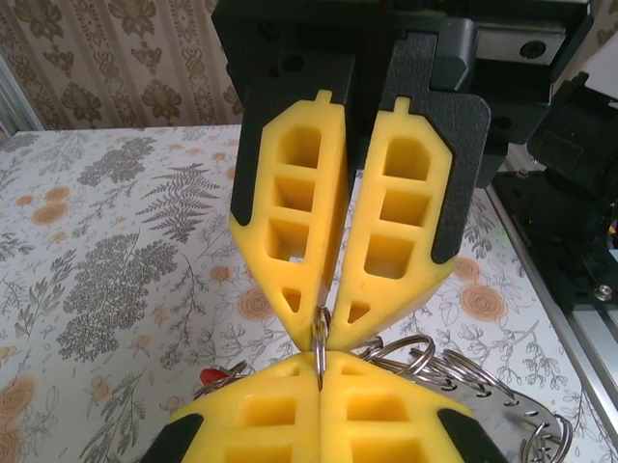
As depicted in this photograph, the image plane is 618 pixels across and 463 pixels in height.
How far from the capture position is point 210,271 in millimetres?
378

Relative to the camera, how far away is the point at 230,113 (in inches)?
25.47

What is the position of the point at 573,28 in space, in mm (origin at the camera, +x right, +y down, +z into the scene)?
(67, -53, 96)

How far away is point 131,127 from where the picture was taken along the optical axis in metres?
0.673

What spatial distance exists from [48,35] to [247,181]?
671 mm

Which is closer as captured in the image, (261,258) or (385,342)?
(261,258)

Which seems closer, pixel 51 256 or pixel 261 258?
pixel 261 258

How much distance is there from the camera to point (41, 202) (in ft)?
1.560

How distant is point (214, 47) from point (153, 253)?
13.80 inches

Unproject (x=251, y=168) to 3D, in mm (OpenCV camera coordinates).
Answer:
(-16, -17, 98)

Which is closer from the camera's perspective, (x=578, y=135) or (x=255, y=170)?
(x=255, y=170)

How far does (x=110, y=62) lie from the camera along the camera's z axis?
1.943 feet

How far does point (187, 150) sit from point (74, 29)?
25.5cm

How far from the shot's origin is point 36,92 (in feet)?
2.073

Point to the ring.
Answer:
[320, 350]

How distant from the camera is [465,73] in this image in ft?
0.295

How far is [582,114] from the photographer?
0.295 meters

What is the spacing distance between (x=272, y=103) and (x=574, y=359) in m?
0.323
